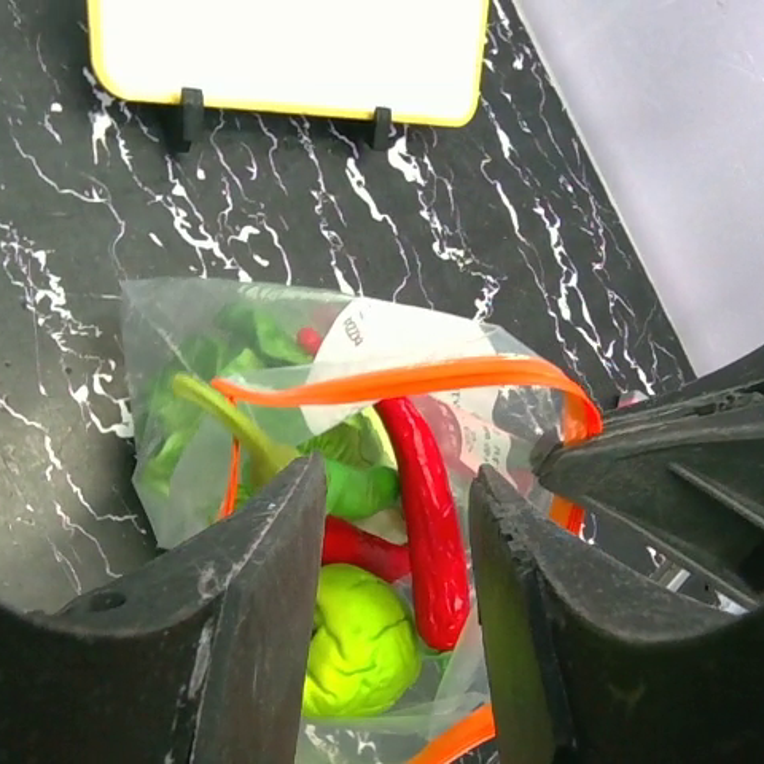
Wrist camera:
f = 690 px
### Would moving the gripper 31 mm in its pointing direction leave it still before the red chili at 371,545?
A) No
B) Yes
B

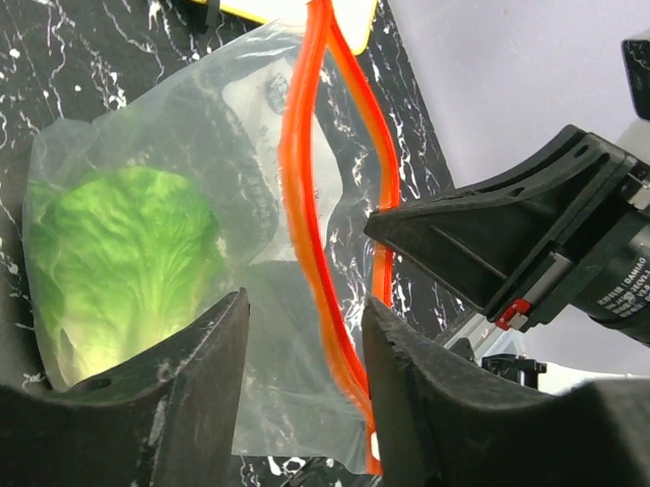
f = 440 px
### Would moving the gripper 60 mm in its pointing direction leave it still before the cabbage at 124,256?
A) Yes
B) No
A

